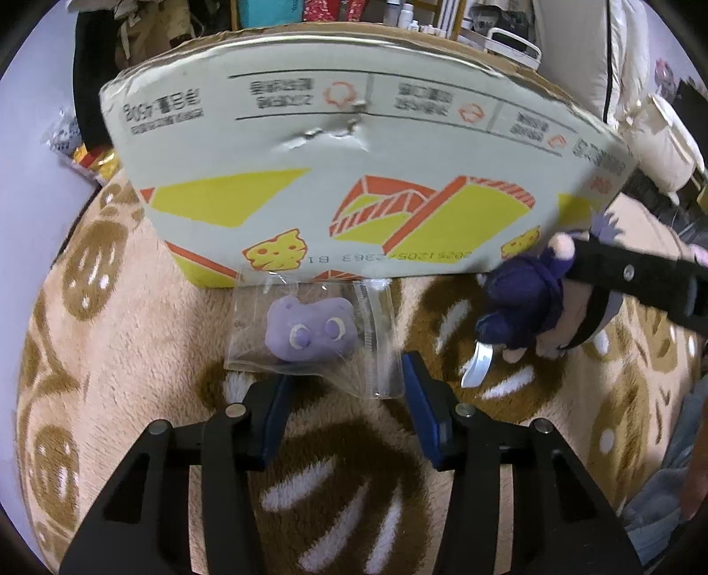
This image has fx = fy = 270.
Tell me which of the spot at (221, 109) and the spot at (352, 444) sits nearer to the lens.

spot at (221, 109)

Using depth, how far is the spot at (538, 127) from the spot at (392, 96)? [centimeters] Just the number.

10.6

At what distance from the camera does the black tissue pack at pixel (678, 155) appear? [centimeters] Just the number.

no black tissue pack in this image

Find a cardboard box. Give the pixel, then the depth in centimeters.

(354, 176), 16.6 centimetres

